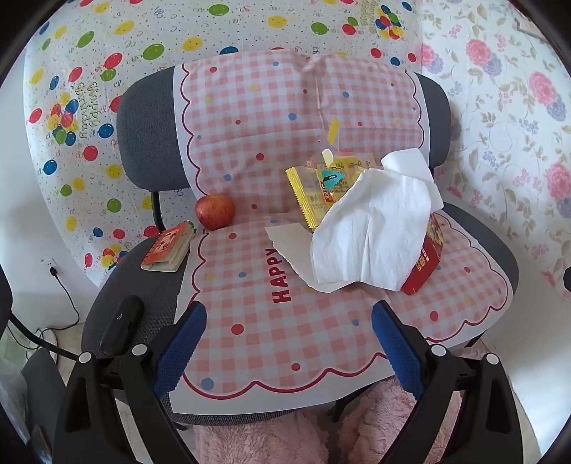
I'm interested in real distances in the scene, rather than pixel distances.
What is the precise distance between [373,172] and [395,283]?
0.140 metres

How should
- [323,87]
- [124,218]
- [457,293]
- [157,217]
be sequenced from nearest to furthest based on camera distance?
1. [457,293]
2. [323,87]
3. [157,217]
4. [124,218]

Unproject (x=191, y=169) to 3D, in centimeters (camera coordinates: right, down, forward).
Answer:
(-19.1, -14.8, 39.1)

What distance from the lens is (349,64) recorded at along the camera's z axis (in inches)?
13.68

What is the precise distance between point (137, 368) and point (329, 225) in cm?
24.9

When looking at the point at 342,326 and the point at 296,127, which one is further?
the point at 296,127

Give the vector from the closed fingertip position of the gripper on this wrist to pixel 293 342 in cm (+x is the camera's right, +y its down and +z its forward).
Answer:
(0.7, 7.4, 9.6)

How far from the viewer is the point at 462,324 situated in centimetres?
22.8

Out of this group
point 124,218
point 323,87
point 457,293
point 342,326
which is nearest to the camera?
point 342,326

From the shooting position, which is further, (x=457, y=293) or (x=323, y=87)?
(x=323, y=87)

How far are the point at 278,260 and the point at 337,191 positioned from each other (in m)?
0.134

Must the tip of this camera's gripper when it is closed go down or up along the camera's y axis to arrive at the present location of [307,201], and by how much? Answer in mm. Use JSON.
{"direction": "up", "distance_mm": 83}

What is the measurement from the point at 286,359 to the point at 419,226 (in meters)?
0.231

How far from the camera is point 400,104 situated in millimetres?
392

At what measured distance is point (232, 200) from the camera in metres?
0.449

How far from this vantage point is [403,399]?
0.615 feet

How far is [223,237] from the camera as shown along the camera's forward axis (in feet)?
1.301

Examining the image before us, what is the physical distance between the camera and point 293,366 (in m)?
0.205

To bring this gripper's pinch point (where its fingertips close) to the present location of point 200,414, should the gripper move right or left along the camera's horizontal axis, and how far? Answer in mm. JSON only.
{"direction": "left", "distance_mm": 92}

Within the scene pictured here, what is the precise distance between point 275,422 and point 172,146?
486mm

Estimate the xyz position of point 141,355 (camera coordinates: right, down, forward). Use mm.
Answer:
(-54, 41, 61)

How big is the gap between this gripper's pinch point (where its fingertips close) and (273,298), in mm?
152

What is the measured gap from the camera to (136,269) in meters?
0.322

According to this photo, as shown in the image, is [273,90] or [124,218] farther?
[124,218]

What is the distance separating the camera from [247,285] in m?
0.299

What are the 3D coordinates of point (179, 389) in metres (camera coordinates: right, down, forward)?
(-0.118, 0.159, 0.181)

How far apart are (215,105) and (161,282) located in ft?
1.079
